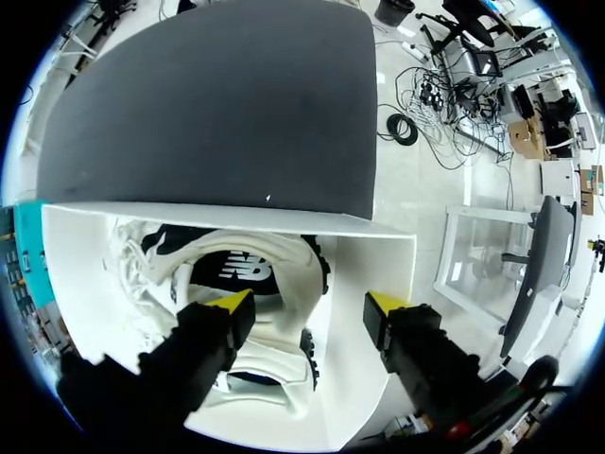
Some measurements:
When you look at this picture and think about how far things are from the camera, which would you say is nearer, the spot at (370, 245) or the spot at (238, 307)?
The spot at (238, 307)
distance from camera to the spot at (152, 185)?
20.4 cm
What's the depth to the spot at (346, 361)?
16.3 cm
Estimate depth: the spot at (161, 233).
15.5 cm
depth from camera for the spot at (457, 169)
102.5 cm
